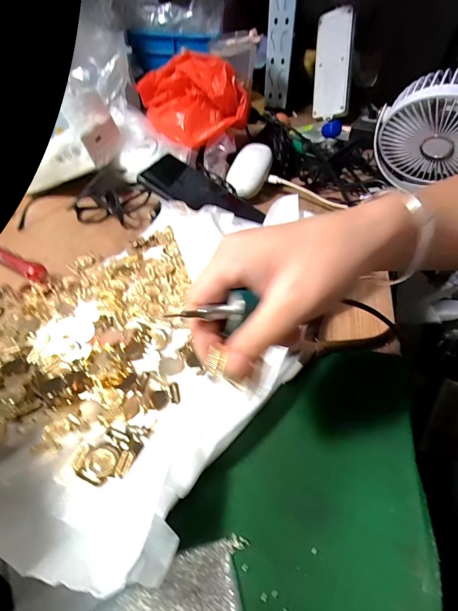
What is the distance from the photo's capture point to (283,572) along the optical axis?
226mm

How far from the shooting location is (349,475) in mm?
263

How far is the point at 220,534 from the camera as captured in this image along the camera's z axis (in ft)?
0.78

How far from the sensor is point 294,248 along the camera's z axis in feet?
0.56

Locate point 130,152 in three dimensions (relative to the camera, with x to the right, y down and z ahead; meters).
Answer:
(-0.145, -0.225, 0.505)

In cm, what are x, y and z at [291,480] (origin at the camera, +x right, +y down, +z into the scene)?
(4.8, 13.3, 26.2)

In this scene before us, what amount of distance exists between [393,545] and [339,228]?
219 millimetres

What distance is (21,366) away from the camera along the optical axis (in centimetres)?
31.0

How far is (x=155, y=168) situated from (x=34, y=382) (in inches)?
11.78

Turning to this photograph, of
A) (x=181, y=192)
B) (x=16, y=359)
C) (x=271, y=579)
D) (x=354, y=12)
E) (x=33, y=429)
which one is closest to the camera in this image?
(x=271, y=579)

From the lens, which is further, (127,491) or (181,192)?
(181,192)

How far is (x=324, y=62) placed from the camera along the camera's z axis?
0.68 meters

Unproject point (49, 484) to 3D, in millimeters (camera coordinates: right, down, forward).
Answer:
(-118, 118, 226)

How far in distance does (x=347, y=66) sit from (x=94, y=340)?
69.3cm

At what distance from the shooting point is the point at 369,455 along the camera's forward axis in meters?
0.27

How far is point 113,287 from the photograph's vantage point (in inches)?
14.33

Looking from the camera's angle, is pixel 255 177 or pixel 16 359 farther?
pixel 255 177

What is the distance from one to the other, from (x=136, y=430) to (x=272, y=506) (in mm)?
116

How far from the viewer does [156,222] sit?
1.513 ft

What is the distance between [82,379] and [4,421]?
0.205ft

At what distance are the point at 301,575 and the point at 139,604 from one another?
0.10m

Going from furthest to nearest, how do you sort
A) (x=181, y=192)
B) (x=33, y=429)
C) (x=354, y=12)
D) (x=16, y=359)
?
(x=354, y=12) → (x=181, y=192) → (x=16, y=359) → (x=33, y=429)

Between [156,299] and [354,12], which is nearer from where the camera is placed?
[156,299]
